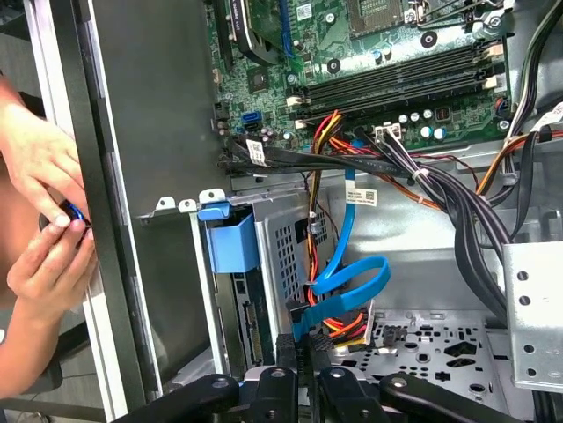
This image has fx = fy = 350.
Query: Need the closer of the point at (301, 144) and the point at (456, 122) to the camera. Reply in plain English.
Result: The point at (456, 122) is closest.
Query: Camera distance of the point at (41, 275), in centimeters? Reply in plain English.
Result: Roughly 40.2 cm.
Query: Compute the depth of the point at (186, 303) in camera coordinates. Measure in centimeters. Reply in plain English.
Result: Roughly 26.8 cm.
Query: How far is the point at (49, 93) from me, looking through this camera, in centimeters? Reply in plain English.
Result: About 47.4 cm.
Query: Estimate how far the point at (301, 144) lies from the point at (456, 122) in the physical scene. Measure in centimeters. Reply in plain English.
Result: 12.5 cm
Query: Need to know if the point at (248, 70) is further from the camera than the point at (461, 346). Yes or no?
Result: Yes.
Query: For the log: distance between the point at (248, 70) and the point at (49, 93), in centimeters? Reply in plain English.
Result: The distance is about 32.4 cm.
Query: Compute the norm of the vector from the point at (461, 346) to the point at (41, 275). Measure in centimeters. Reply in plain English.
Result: About 43.7 cm apart.
